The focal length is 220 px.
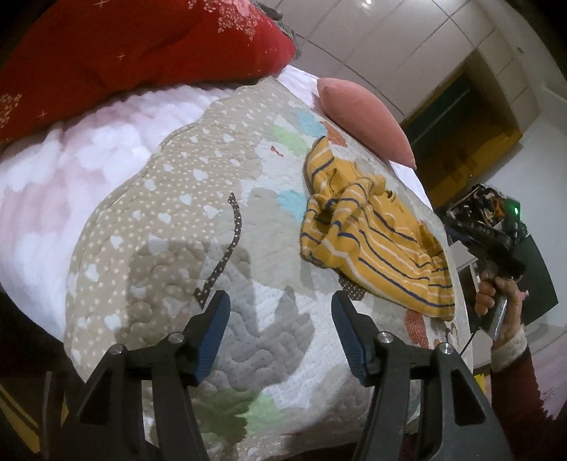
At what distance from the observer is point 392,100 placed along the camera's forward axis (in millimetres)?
1678

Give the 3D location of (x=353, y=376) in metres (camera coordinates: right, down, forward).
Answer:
(0.072, 0.141, 0.178)

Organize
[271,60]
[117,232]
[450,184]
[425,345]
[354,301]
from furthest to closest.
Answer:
[450,184]
[271,60]
[425,345]
[354,301]
[117,232]

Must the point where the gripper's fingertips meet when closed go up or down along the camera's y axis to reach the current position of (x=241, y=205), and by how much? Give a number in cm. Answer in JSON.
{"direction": "up", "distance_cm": 6.7}

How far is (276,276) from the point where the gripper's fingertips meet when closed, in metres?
0.062

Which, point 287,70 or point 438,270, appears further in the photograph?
point 287,70

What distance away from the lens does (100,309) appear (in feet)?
0.329

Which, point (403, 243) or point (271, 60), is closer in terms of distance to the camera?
point (403, 243)

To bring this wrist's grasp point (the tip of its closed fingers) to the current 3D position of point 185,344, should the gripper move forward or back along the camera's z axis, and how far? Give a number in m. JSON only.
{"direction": "back", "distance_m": 0.061}

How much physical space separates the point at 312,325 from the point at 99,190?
9.07 inches

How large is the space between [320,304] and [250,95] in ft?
1.367

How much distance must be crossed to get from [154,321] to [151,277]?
1.20 inches

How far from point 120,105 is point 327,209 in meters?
0.333

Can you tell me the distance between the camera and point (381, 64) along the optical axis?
55.57 inches

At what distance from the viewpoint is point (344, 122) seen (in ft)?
1.939

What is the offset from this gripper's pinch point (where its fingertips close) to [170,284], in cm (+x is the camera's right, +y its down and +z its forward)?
(-7.8, -0.2, 0.6)

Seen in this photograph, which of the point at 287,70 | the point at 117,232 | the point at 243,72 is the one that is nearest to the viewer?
the point at 117,232

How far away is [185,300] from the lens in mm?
136

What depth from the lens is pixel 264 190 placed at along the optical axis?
0.253 m

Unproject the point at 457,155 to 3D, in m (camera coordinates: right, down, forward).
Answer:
(2.450, -1.141, 2.126)

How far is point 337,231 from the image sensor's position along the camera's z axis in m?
0.228

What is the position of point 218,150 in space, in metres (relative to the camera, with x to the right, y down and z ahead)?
(-0.078, -0.107, 0.247)

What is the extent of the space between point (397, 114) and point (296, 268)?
2.378 m

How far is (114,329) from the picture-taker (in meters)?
0.101

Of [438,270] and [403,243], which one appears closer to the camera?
[403,243]

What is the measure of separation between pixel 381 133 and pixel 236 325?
2.263 feet

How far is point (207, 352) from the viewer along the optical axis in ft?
0.246
